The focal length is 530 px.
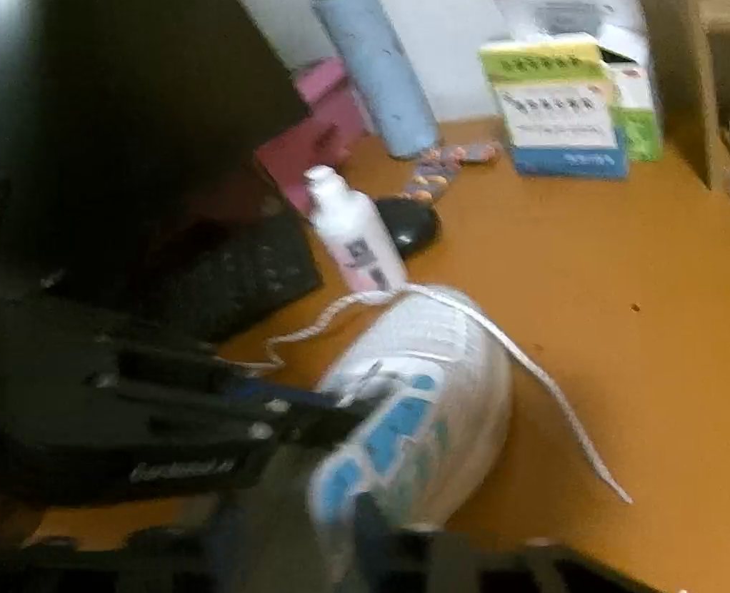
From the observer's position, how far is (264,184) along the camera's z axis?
1.821 feet

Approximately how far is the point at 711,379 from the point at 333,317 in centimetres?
28.0

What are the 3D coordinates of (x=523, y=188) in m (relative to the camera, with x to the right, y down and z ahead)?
(0.141, -0.097, 0.451)

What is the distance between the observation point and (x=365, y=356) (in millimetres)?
275

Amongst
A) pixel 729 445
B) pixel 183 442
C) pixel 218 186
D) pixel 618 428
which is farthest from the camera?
pixel 218 186

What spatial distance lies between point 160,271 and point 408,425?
18.50 inches

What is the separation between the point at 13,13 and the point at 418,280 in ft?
1.43

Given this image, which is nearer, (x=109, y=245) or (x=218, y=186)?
(x=109, y=245)

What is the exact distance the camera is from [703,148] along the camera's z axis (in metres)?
0.39

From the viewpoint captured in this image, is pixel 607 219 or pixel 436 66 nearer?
pixel 607 219

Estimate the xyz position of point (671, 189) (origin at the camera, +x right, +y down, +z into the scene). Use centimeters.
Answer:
(24.6, -9.4, 37.3)

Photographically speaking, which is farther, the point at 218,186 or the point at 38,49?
the point at 218,186

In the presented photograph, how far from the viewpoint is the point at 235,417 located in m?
0.17

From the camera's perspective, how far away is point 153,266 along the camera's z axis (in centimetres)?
61.2

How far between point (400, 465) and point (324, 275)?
28.9cm

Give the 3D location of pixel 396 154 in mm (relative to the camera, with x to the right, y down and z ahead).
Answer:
(37, -158, 579)

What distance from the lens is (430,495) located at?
215mm

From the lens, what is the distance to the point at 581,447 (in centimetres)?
25.5

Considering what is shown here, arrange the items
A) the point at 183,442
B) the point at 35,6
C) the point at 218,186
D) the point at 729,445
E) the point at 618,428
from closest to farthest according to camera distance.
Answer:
1. the point at 183,442
2. the point at 729,445
3. the point at 618,428
4. the point at 35,6
5. the point at 218,186

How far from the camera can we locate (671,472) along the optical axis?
221 millimetres

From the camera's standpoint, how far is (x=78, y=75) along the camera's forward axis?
39.5cm

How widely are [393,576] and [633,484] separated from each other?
19.6 centimetres

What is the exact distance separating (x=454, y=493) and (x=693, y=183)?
0.32 m
